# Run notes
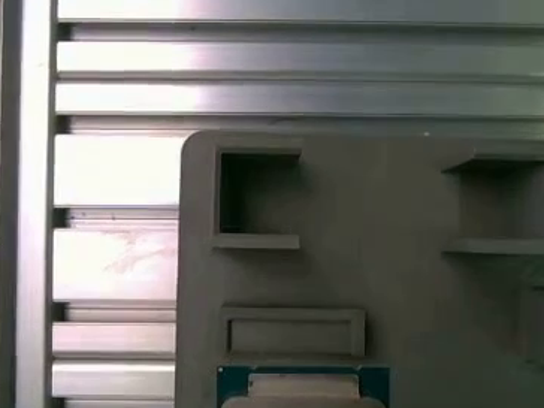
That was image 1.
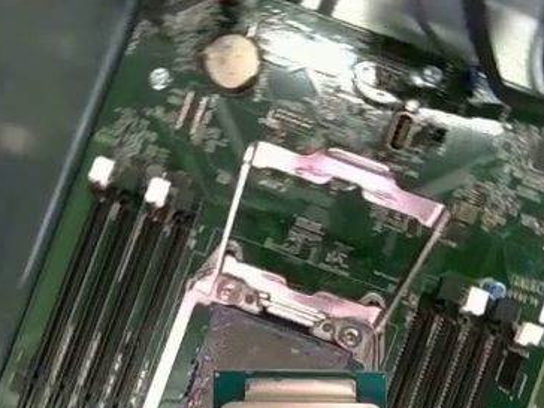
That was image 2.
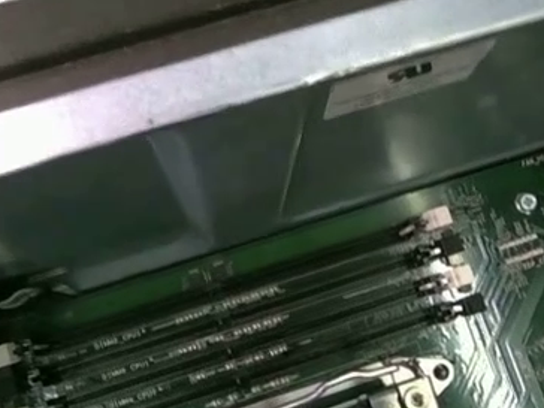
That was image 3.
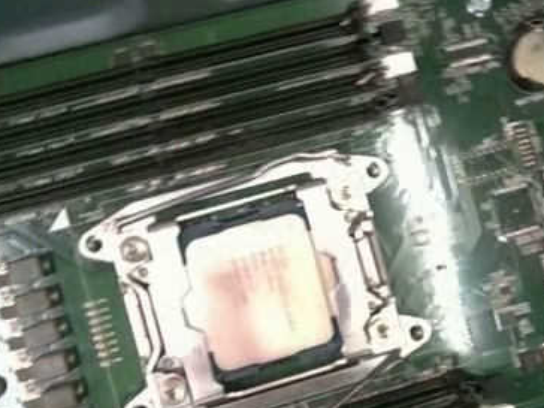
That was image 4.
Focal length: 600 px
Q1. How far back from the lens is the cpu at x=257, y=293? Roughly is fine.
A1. About 19 cm.

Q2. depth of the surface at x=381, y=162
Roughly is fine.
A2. About 20 cm.

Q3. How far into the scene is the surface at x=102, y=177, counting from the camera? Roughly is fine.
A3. About 19 cm.

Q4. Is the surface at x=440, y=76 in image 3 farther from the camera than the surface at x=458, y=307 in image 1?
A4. No.

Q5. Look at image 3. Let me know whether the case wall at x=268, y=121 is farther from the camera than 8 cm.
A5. Yes.

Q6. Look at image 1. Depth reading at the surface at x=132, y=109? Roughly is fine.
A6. About 25 cm.

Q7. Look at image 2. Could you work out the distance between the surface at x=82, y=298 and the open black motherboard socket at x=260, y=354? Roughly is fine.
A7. About 7 cm.

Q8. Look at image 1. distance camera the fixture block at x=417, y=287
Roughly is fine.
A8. About 24 cm.

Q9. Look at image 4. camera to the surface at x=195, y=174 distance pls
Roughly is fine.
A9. About 19 cm.

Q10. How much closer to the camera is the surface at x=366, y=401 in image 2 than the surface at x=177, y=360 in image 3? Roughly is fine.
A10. 5 cm.

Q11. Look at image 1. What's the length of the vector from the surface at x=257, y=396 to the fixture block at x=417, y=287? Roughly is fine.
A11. About 12 cm.

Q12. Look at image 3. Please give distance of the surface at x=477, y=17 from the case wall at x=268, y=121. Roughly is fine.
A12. About 5 cm.

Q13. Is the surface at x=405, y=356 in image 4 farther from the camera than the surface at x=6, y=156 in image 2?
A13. Yes.

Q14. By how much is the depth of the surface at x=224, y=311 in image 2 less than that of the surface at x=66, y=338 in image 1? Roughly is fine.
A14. 4 cm.

